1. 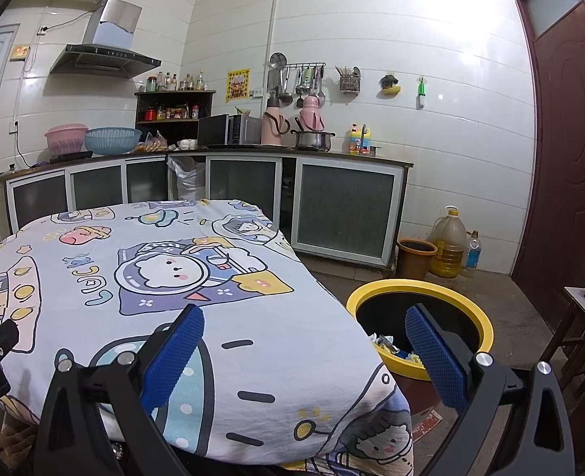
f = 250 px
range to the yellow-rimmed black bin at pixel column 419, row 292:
47 cm
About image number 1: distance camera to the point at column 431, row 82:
142 cm
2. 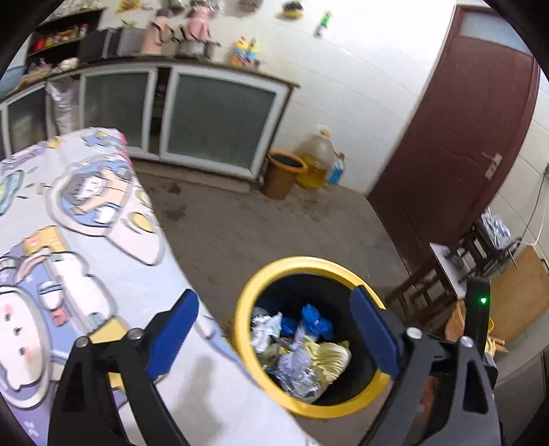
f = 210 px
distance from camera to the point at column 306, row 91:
134 cm
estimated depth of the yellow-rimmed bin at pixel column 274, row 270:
33 cm
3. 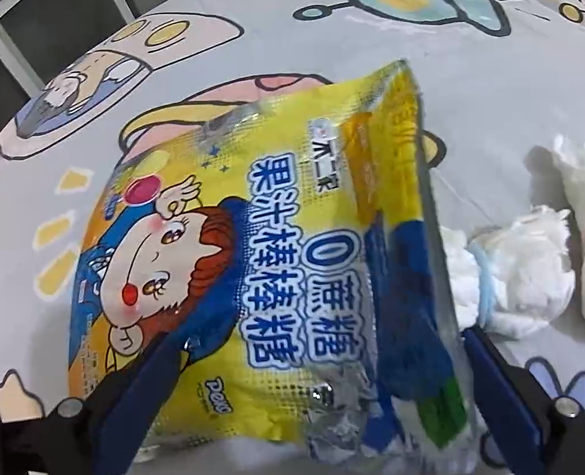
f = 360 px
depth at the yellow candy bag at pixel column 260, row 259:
13 cm
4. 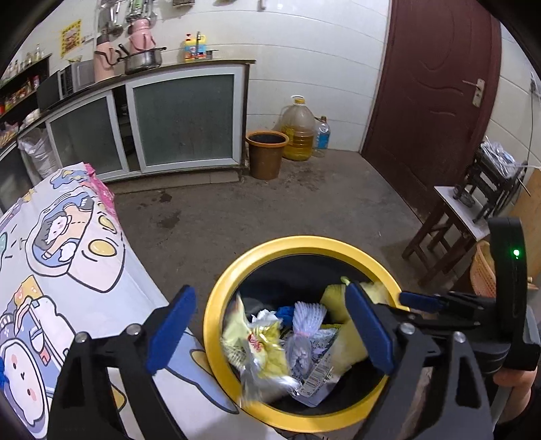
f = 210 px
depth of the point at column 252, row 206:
112 cm
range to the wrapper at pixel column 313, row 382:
25 cm
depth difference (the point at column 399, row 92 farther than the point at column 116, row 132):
28 cm
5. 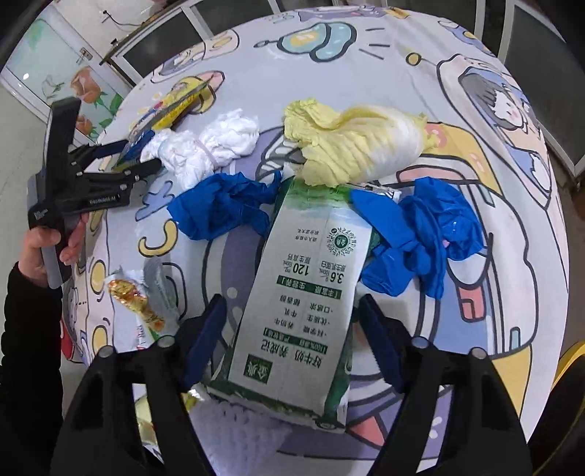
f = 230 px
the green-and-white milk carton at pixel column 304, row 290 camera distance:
11 cm
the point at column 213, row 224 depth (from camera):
16 cm
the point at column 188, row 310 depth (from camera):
15 cm
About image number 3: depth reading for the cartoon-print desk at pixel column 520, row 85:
17 cm
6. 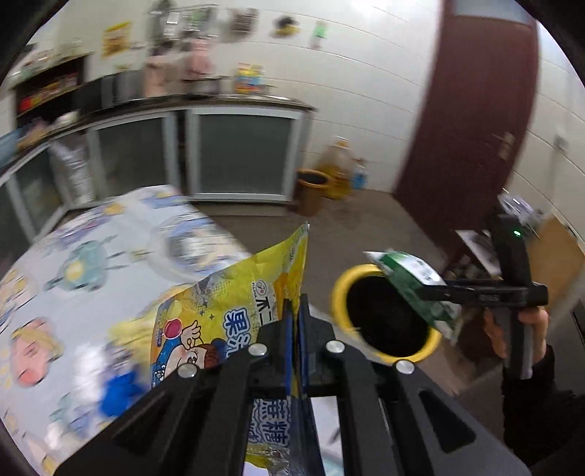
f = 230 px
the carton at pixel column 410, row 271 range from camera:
27 cm
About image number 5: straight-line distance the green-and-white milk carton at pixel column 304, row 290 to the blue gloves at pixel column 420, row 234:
7 cm
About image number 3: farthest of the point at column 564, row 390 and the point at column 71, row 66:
the point at column 71, row 66
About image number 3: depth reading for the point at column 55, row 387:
14 cm
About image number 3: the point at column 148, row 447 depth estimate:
12 cm
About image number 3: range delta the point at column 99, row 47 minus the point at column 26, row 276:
16 cm
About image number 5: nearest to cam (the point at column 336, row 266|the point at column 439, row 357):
the point at column 439, row 357
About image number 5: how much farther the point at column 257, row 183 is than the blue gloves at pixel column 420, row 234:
4 cm
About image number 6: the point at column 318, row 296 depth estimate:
107 cm
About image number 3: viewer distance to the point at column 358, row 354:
10 cm
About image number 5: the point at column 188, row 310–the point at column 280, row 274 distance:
9 cm
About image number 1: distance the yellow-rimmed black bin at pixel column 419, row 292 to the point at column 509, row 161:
181 cm
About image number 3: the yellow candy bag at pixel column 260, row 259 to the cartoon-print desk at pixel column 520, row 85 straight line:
18 cm
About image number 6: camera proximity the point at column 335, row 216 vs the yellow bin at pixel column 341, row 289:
the yellow bin at pixel column 341, row 289
